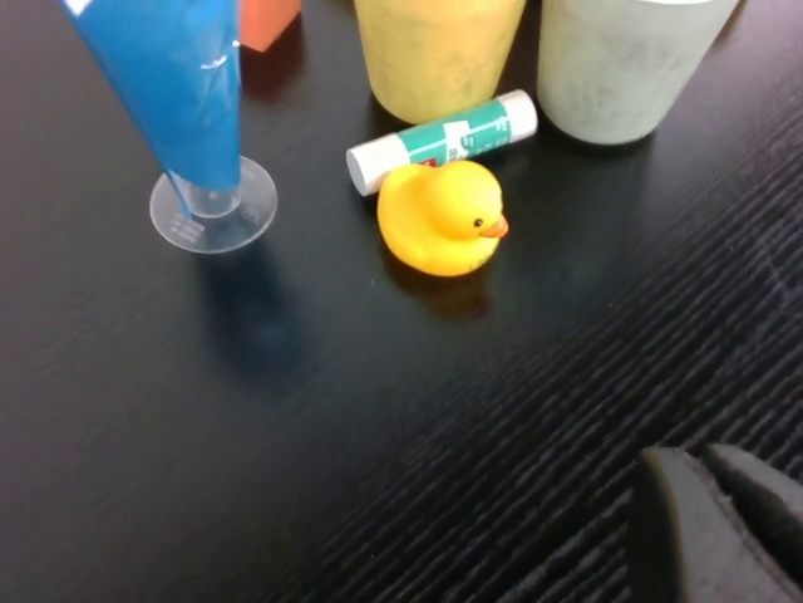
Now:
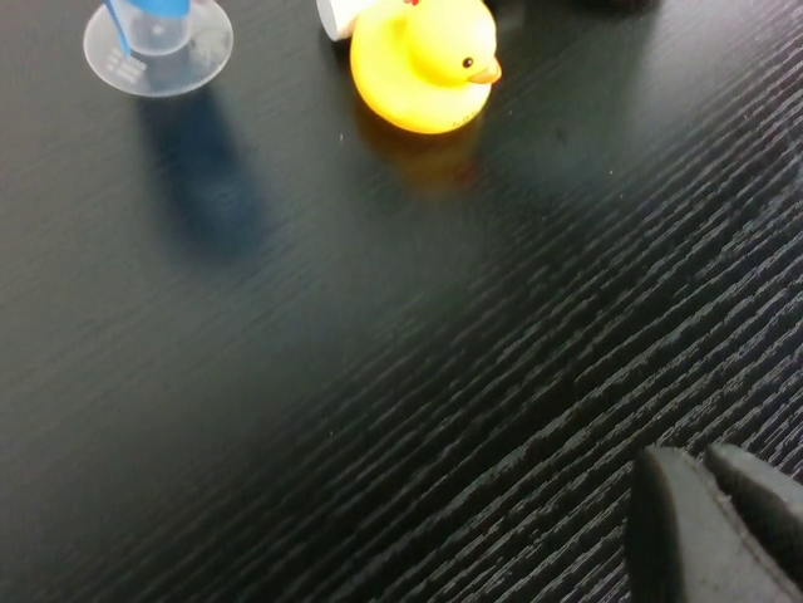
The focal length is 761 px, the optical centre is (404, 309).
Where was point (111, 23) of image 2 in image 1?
[172, 191]
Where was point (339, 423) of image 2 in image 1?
[377, 546]
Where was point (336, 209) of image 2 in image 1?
[369, 347]
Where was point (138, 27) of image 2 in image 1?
[197, 195]
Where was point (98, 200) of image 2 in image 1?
[165, 348]
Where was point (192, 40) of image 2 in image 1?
[242, 203]
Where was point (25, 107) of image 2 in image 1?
[102, 267]
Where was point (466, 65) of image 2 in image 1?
[476, 225]
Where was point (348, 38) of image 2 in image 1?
[375, 194]
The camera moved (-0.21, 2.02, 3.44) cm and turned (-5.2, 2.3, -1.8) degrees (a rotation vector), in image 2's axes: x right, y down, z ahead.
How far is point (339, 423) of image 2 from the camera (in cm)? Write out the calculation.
In image 1: (377, 546)
Lens distortion: small
Without the rotation = (377, 546) rotated by (5.2, -2.3, 1.8) degrees = (341, 471)
Disparity in y = 471 - 423 = 48 px
Pixels from centre = 471 - 309 = 162 px
Depth = (focal length * move down - pixels from centre * move ahead) / disparity = (761 * 2.02 - 162 * 3.44) / 48 = (1537.22 - 557.28) / 48 = 979.94 / 48 = 20.4 cm
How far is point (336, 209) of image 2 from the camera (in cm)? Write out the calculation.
In image 1: (369, 347)
Lens distortion: small
Without the rotation = (369, 347) rotated by (5.2, -2.3, 1.8) degrees = (338, 276)
Disparity in y = 276 - 209 = 67 px
Pixels from centre = 276 - 309 = -33 px
Depth = (focal length * move down - pixels from centre * move ahead) / disparity = (761 * 2.02 - (-33) * 3.44) / 67 = (1537.22 - (-113.52)) / 67 = 1650.74 / 67 = 24.6 cm
